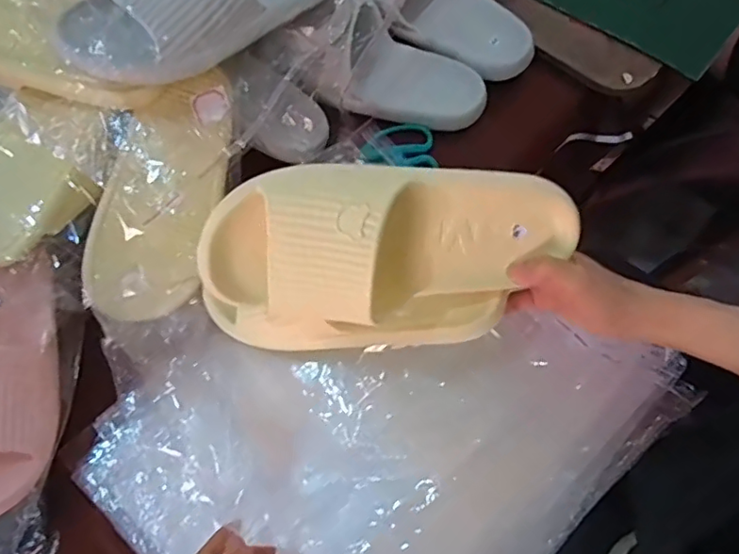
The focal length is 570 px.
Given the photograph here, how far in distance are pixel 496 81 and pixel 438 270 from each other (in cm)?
34.8

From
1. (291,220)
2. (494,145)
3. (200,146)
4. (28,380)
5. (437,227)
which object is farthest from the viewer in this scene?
(494,145)

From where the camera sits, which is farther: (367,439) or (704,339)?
(367,439)

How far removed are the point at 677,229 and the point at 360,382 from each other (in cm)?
92.6

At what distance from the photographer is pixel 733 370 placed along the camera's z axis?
1.326 feet

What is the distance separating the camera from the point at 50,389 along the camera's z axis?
0.483m

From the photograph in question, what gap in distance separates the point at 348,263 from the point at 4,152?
368 mm

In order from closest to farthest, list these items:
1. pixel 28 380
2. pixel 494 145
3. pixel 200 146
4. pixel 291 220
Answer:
pixel 291 220, pixel 28 380, pixel 200 146, pixel 494 145

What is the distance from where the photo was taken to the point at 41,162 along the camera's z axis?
0.518 meters

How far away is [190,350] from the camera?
51.1 cm

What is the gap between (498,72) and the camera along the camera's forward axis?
0.670 metres

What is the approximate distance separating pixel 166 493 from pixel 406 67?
520 mm

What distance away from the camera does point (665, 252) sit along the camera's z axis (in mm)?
1176

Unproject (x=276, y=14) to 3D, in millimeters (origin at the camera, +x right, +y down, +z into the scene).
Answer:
(-90, -254, 550)

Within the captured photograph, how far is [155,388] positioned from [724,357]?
451mm

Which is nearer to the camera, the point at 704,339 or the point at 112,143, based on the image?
the point at 704,339

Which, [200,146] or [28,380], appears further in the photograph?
[200,146]

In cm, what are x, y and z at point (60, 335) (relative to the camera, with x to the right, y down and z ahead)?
(-29.5, 5.6, 54.4)

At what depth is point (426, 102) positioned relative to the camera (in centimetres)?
66.3

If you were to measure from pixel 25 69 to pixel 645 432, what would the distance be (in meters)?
0.608

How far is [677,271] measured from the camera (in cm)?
115.6

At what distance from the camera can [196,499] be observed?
477 millimetres

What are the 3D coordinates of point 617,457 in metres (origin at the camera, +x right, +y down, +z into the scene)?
(0.184, 0.134, 0.422)
